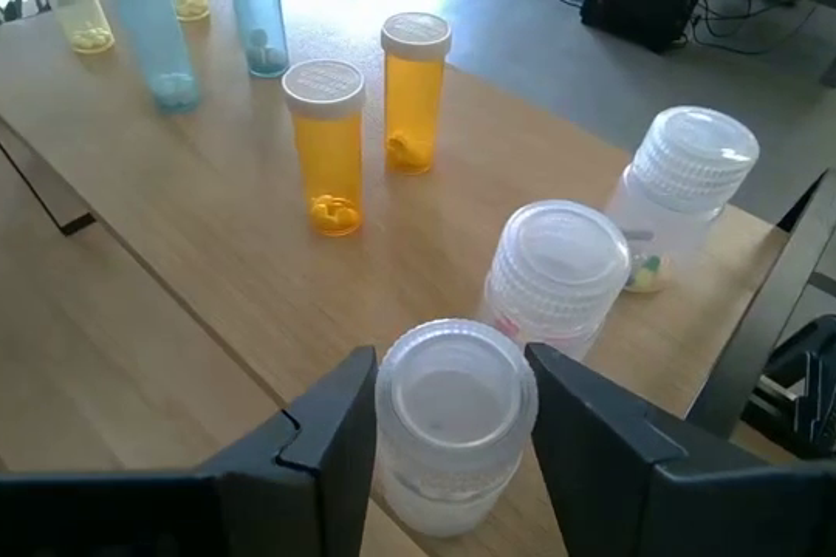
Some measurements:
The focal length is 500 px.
Of the yellow-orange bottle near (322, 82) and the white cap near (415, 31), which would the gripper's fingertips have to travel farther to reach? white cap
With the gripper held still, toward which side of the image should the pale blue bottle near (157, 41) be moved to come in line with it? right
what vertical direction in the picture gets the gripper away from the pale blue bottle near (157, 41), down or up? down
